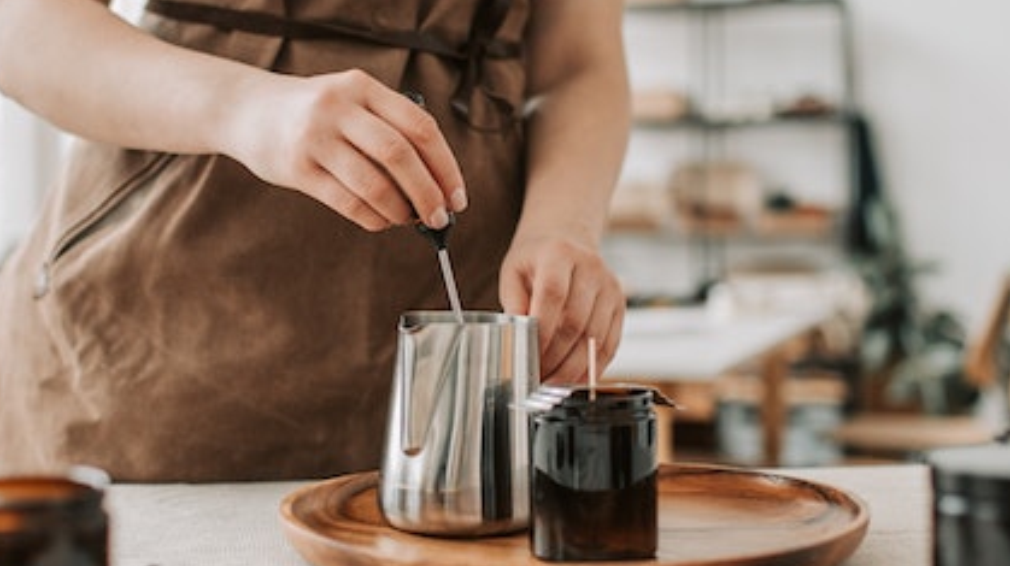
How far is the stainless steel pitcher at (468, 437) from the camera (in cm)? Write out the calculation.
Endpoints: (465, 311), (463, 536)
True size ≈ 12.6 cm
Size in pixels = sqrt((465 - 463)^2 + (536 - 311)^2) = 225 px
Focal length ≈ 1400 px
Distance from the camera = focal length * true size / size in pixels = 1400 * 12.6 / 225 = 78.4 cm
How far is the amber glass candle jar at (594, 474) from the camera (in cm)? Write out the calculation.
Endpoints: (590, 386), (590, 563)
True size ≈ 8.8 cm
Size in pixels = 563 - 386 = 177 px
Distance from the camera = focal length * true size / size in pixels = 1400 * 8.8 / 177 = 69.6 cm
